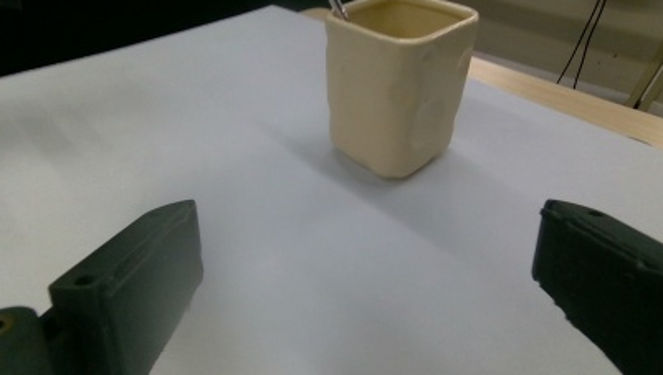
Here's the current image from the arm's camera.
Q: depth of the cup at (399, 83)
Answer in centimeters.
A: 21.4 centimeters
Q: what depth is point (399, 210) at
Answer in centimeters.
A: 25.3 centimeters
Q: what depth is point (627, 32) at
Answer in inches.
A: 43.3 inches
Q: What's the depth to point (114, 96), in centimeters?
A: 39.1 centimeters
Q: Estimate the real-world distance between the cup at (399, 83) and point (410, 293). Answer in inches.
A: 4.9 inches
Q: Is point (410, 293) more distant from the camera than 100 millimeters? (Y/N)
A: Y
